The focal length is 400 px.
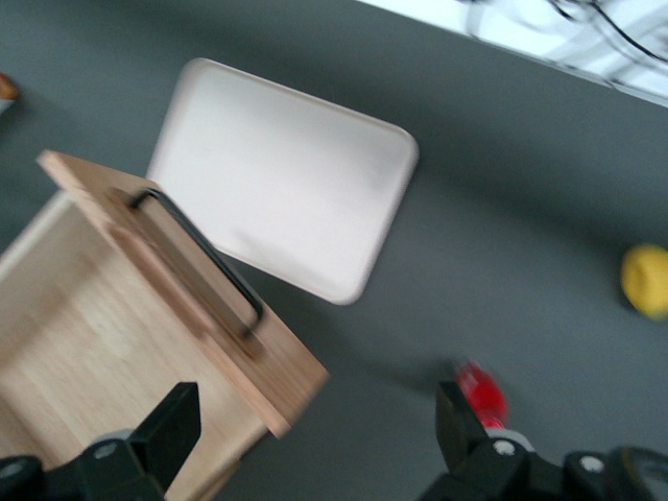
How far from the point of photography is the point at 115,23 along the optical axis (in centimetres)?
64.2

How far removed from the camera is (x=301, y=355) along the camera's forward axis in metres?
0.388

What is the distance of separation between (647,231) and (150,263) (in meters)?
0.594

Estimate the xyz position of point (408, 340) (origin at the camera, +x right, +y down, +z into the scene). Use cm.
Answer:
(10.1, 12.9, 58.0)

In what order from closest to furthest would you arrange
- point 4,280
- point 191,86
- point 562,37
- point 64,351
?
1. point 4,280
2. point 64,351
3. point 562,37
4. point 191,86

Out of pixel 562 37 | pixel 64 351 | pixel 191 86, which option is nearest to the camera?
pixel 64 351

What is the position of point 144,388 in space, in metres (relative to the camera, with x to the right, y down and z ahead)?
(-0.199, 0.141, 0.409)

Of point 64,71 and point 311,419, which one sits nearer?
point 311,419

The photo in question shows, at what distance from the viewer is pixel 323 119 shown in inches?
23.31

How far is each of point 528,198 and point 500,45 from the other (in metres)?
0.214

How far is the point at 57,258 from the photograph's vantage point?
1.305ft

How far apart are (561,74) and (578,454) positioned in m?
0.583

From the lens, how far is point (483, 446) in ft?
0.322

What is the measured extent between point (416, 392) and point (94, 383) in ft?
1.343

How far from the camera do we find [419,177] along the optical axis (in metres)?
0.572

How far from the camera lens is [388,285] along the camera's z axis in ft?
1.912

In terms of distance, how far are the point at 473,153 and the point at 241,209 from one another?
0.349 meters

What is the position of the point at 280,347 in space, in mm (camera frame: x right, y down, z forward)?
(-52, 86, 361)

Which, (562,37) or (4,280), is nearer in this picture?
(4,280)

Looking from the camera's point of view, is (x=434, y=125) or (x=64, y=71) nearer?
(x=434, y=125)

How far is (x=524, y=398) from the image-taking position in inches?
21.85

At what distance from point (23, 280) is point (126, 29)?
456 millimetres

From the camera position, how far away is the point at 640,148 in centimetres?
52.5
